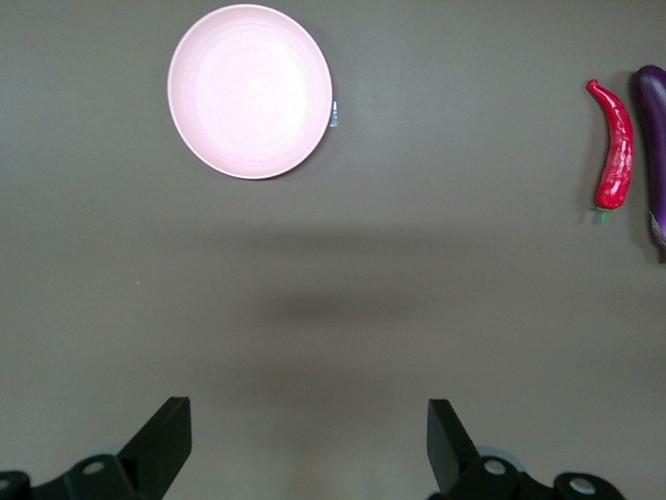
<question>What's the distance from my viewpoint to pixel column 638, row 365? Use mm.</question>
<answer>The camera is 572 mm from pixel column 638, row 365.</answer>
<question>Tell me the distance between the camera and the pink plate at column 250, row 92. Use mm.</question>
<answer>Approximately 501 mm.</answer>
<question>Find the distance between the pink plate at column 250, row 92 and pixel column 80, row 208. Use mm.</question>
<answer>Around 284 mm, point to point.</answer>
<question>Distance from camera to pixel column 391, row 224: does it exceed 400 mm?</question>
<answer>Yes</answer>
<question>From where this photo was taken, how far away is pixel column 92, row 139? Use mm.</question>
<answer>The camera is 526 mm from pixel column 92, row 139.</answer>
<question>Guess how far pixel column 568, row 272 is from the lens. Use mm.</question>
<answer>Estimated at 545 mm.</answer>
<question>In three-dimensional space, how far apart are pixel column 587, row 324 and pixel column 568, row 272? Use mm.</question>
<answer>The distance is about 84 mm.</answer>
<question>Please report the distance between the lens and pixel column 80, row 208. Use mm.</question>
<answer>Looks like 548 mm.</answer>
